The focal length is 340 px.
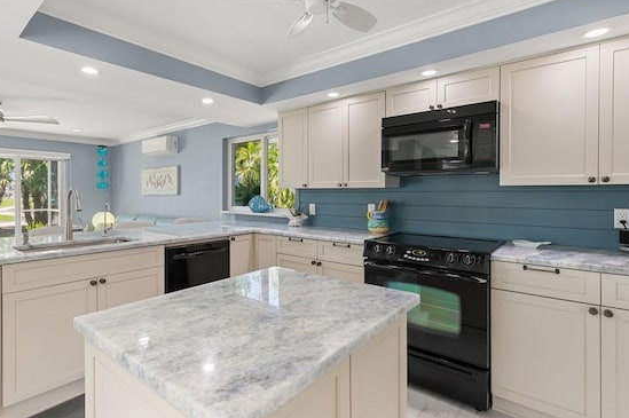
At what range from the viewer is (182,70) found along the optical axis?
8.84 ft

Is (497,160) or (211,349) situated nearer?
(211,349)

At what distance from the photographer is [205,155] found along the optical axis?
494 cm

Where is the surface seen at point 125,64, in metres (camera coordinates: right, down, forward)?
(-1.38, -1.05, 2.33)

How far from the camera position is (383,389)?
1176 mm

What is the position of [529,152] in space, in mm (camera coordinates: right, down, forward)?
(1400, -373, 2293)

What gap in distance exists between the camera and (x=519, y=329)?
2.12 meters

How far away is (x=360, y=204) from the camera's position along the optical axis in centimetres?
343

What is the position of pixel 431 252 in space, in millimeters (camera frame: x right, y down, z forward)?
(772, 285, 2330)

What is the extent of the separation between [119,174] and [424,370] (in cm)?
668

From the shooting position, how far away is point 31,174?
5881 millimetres

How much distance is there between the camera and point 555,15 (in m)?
1.94

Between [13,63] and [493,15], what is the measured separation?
10.6ft

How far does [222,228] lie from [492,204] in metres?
2.47

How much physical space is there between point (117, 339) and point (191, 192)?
455 cm

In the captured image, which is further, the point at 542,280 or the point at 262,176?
the point at 262,176

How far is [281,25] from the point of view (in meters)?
2.38

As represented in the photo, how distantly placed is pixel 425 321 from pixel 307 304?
147 cm

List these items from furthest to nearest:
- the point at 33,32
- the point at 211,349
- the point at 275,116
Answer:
the point at 275,116, the point at 33,32, the point at 211,349

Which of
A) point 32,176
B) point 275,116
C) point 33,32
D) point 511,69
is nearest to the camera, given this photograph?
point 33,32

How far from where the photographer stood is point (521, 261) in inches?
82.0

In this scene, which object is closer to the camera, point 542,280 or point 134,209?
point 542,280

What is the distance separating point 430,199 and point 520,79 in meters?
1.11
